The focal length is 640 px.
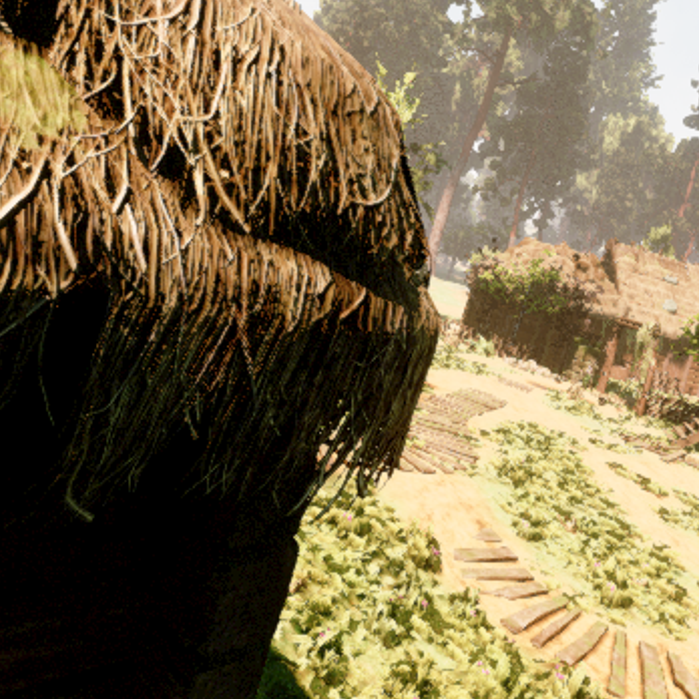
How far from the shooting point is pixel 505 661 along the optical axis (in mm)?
7462

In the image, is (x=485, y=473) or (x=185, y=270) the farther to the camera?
(x=485, y=473)

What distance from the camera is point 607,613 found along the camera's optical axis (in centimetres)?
982

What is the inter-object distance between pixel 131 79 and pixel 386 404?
1418 millimetres

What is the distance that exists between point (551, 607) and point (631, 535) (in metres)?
4.27

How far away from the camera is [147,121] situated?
1.62 m

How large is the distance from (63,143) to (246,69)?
1.60ft

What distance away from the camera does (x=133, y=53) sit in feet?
4.93

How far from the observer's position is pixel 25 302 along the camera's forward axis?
4.38ft

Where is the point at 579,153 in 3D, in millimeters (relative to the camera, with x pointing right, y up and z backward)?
(26830, 22857, -69440)

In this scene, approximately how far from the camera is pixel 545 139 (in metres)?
73.5

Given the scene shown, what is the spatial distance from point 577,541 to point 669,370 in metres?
28.7

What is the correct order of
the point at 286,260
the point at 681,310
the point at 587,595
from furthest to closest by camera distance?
the point at 681,310, the point at 587,595, the point at 286,260

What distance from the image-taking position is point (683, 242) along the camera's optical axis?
73202mm

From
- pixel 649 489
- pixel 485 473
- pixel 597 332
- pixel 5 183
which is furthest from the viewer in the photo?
pixel 597 332

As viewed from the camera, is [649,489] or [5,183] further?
[649,489]

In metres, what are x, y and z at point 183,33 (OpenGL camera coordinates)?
(-0.40, 0.79, -1.56)

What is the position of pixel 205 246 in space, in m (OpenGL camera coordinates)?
(-0.33, 0.25, -1.56)

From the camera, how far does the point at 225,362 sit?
1.72m

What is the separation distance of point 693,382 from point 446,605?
3388 cm

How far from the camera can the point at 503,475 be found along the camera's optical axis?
531 inches

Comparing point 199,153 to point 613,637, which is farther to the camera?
point 613,637

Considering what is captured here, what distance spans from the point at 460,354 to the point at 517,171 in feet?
144
